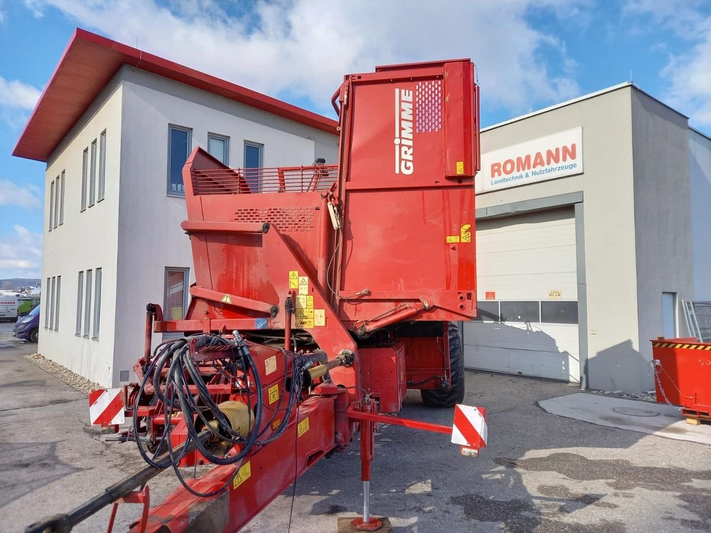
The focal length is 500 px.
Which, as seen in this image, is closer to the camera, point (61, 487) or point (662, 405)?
point (61, 487)

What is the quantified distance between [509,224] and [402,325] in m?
6.61

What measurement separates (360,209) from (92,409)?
3167 millimetres

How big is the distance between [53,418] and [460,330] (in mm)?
8937

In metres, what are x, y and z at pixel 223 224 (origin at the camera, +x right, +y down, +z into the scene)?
(-1.46, -0.47, 5.47)

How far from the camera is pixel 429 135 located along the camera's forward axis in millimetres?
5270

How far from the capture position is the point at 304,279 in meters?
5.20

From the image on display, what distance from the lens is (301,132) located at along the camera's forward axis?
12.9 m

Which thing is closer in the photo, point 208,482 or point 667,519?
point 208,482

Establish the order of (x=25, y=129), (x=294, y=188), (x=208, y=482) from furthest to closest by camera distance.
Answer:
(x=25, y=129) → (x=294, y=188) → (x=208, y=482)

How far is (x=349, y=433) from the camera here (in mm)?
4203

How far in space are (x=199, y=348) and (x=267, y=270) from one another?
2.69 meters

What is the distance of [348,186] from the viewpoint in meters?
5.34

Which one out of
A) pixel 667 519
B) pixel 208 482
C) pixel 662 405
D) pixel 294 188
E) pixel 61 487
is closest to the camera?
pixel 208 482

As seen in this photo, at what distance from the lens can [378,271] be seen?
5246 millimetres

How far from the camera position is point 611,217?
1002 centimetres

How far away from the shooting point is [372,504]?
431 cm

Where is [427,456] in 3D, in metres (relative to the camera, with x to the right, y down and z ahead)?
(0.82, 2.17, 5.65)

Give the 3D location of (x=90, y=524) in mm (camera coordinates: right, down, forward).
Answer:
(-2128, 2071, 3973)

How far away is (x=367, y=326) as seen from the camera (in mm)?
5191

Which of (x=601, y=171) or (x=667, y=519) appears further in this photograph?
(x=601, y=171)

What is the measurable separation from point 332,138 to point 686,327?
9747mm

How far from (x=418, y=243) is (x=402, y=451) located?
8.25ft
